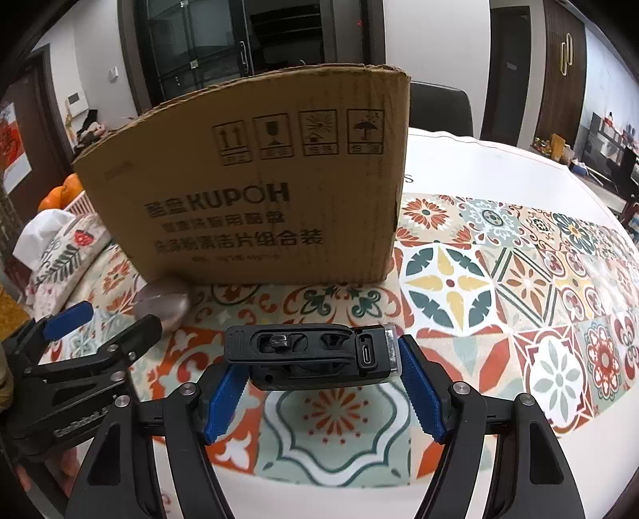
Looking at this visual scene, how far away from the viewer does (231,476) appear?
0.10 meters

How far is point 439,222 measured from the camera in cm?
23.8

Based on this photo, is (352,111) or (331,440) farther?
(331,440)

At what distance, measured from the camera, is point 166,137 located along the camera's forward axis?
0.10 metres

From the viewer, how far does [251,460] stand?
0.370 feet

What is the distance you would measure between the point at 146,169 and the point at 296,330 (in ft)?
0.42

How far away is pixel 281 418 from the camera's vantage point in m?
0.13

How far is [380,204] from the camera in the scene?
5.11 inches

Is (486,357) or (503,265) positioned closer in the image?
(486,357)

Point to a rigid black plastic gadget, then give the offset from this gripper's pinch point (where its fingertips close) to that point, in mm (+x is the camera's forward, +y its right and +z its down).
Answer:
(312,355), offset (-36, -5, -5)

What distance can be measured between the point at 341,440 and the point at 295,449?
2.8 centimetres

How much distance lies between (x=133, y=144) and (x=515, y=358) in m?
0.29

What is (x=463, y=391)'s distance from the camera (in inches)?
2.77

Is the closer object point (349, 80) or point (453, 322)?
point (349, 80)

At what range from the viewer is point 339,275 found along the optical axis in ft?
0.60

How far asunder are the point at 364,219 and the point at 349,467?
0.15 metres

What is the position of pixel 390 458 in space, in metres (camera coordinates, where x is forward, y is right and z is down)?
(0.109, 0.039, 0.106)

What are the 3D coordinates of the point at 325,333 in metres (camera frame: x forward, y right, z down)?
(0.100, 0.001, 0.024)
